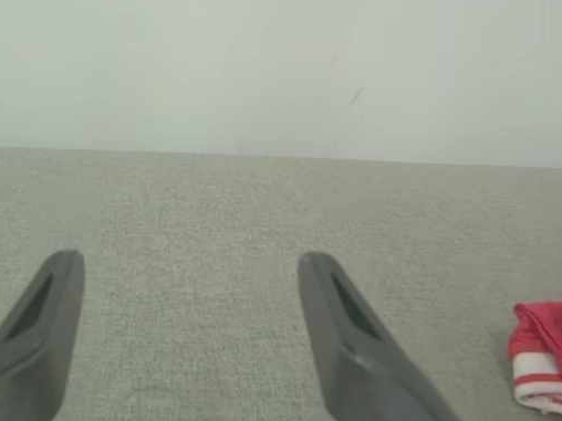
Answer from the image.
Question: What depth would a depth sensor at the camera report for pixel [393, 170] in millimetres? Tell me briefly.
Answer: 418 mm.

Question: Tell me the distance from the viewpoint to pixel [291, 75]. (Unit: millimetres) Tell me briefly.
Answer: Approximately 575 mm.

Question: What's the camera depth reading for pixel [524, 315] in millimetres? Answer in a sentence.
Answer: I'd say 239 mm.

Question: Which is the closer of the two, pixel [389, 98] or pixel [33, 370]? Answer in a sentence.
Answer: Pixel [33, 370] is closer.

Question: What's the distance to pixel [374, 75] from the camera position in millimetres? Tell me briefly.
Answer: 595 mm.

